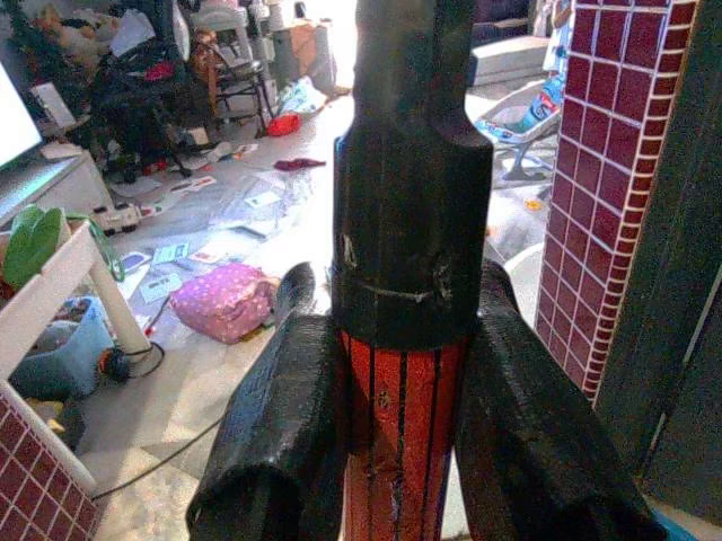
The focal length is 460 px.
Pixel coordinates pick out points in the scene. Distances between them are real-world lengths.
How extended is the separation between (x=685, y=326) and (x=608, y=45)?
0.356m

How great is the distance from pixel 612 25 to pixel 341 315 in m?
0.511

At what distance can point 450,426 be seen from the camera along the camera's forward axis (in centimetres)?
7.8

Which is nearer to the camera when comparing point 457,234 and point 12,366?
point 457,234

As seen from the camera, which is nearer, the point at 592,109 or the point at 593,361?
the point at 592,109

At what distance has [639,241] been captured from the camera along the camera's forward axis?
0.493m

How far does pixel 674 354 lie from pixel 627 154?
30.4cm

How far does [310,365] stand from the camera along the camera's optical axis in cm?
6.5

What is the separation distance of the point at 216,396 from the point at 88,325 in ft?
1.247

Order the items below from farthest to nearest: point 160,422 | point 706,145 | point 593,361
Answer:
point 160,422 → point 593,361 → point 706,145

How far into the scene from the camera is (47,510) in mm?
754

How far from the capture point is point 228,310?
113.8 centimetres

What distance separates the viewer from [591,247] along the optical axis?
0.552m

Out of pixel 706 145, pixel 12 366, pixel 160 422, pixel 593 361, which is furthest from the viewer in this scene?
pixel 160 422

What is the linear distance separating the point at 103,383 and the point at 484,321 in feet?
4.208

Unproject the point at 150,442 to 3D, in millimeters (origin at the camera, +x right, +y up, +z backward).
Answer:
(-463, -374, -971)

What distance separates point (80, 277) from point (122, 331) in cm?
20.5

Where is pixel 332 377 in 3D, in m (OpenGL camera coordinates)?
(-0.005, -0.015, -0.065)

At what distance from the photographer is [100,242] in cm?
110.1

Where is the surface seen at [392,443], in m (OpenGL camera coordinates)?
(0.004, -0.030, -0.077)

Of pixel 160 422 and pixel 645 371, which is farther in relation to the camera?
pixel 160 422

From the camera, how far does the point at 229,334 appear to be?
45.34 inches

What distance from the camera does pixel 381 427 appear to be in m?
0.075
